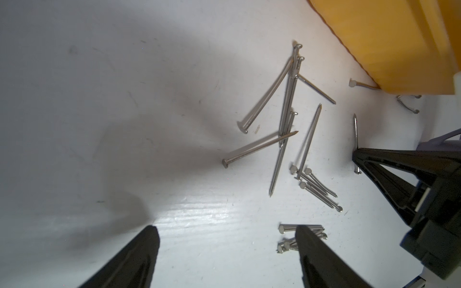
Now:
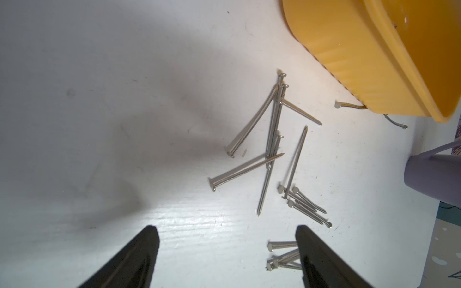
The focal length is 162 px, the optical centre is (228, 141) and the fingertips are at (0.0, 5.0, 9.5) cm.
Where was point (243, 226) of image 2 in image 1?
[255, 206]
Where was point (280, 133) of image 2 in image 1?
[294, 110]
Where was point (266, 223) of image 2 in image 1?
[278, 205]
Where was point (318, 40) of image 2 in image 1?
[337, 7]
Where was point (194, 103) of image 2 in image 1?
[206, 72]
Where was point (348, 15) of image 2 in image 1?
out of view
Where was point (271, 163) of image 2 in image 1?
[284, 142]
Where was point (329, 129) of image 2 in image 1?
[342, 109]
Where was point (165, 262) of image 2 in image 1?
[175, 241]
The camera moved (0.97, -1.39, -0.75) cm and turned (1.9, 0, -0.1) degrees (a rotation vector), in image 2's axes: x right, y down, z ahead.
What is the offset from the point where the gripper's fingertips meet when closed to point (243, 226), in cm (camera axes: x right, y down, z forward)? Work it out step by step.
Match in image 1: (255, 206)
Lens distortion: small, but non-square pixels can throw off triangulation
Depth by eye ≈ 14.8 cm
Right of the camera ≈ 1.4 cm
Down from the camera ≈ 7.3 cm
From the fingertips = (right, down, depth) - fingertips = (1.4, 7.3, 14.8) - (0.0, 5.0, 9.5) = (1.4, 2.3, 5.3) cm
Between the fingers? no
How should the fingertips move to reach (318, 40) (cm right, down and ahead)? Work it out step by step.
Match in image 1: (337, 7)
Lens distortion: small
Corrected for the turn = (337, 7) rotated by (-1.9, 0, 0.1) degrees = (334, 16)
Disparity in y = 16 - 40 = -24 px
Pixels from centre = 16 - 141 = -125 px
Depth = (focal length × move down - pixels from centre × move ahead) / disparity = (162 × (-1.39) - (-125) × (-0.75)) / (-24) = (-225.18 - 93.75) / (-24) = -318.93 / (-24) = 13.3 cm
Right of the camera ≈ 7.5 cm
Down from the camera ≈ -7.8 cm
From the fingertips = (right, down, depth) - fingertips = (7.5, -7.8, 13.3) - (0.0, 5.0, 9.5) = (7.5, -12.8, 3.8) cm
Between the fingers? no
